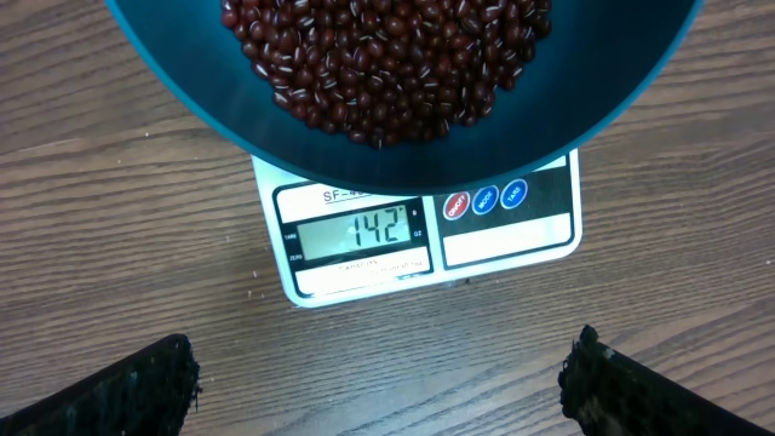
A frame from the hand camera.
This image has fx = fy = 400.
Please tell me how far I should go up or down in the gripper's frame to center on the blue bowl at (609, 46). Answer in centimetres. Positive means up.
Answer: 7
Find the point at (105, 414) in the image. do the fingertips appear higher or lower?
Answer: higher
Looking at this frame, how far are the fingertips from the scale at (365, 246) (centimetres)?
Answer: 10
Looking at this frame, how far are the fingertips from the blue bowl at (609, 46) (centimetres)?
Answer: 12
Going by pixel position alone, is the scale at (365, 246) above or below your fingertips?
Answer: above
